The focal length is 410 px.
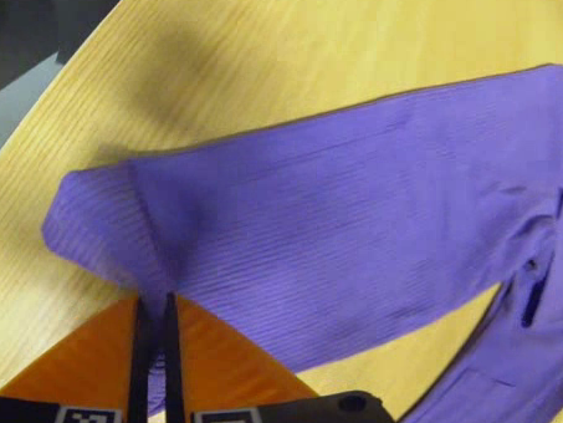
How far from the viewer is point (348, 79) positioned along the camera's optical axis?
0.231 meters

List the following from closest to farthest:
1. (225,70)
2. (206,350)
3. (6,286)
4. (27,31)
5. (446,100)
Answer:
1. (206,350)
2. (6,286)
3. (225,70)
4. (446,100)
5. (27,31)

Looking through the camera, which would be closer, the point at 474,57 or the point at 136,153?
the point at 136,153

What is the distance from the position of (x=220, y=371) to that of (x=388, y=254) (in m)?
0.141

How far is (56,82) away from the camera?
0.542ft

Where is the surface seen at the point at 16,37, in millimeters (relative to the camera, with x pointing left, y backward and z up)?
(534, -611, 401)

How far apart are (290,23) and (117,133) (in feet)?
0.431

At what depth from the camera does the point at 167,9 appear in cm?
19.0

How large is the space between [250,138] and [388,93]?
0.108m

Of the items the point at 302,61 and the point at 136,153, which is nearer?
the point at 136,153

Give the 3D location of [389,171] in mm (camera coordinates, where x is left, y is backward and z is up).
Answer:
(-64, -226, 24)

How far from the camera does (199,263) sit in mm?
181

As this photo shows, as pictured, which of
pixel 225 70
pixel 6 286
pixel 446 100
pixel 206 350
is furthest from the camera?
pixel 446 100

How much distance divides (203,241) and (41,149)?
94 millimetres

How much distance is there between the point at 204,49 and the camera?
19.7cm

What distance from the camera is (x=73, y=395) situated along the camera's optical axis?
0.078m

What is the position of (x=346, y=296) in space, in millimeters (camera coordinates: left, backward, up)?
(-36, -207, -51)

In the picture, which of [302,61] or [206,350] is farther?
[302,61]

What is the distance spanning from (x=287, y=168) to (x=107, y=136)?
0.304 ft

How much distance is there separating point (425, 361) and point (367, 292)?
9.4cm

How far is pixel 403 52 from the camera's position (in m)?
0.253

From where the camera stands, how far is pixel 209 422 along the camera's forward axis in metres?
0.073

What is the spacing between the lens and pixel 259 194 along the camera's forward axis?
196 millimetres
